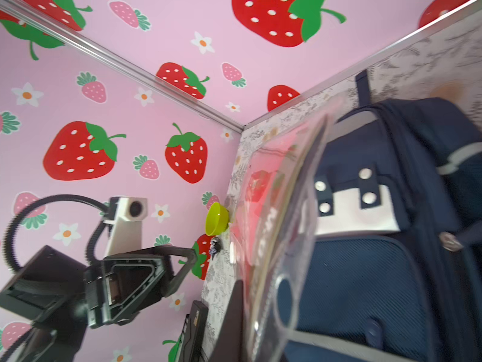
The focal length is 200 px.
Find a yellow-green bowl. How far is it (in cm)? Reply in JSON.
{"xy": [218, 214], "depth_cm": 72.8}
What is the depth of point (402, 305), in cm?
17.9
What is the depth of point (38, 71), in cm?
59.2
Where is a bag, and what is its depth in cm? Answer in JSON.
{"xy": [423, 285], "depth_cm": 17.3}
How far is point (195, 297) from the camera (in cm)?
78.5
